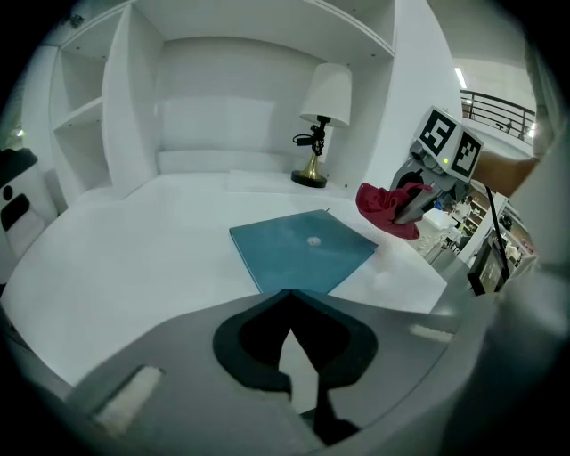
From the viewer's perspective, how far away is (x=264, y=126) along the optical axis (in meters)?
0.428

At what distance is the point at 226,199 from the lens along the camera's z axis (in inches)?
11.06

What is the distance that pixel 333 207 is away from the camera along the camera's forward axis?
352 millimetres

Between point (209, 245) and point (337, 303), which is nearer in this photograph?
point (337, 303)

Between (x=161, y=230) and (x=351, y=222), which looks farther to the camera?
(x=351, y=222)

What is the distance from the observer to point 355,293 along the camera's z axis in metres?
0.140

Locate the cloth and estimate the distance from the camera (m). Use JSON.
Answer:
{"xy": [387, 206], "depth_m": 0.188}

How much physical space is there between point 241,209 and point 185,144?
0.400m

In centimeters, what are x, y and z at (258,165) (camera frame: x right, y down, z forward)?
(-10.4, -22.9, 47.9)

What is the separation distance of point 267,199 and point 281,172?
257 mm

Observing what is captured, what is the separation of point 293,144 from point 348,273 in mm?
517

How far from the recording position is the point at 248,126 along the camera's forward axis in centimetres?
41.3

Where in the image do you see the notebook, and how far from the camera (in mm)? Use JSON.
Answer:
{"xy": [303, 250], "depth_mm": 185}

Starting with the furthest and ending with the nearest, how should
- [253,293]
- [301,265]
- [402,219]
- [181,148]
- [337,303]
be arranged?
[181,148]
[402,219]
[301,265]
[253,293]
[337,303]

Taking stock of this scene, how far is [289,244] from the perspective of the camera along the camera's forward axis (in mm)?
191

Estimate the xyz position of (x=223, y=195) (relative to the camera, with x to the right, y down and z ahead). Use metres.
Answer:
(-0.147, -0.070, 0.293)

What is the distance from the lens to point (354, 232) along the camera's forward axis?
0.255m

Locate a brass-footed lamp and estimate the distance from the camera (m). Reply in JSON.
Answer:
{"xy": [319, 125], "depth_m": 0.384}

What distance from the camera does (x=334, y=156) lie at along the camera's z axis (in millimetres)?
503

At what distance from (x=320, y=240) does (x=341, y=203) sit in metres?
0.232
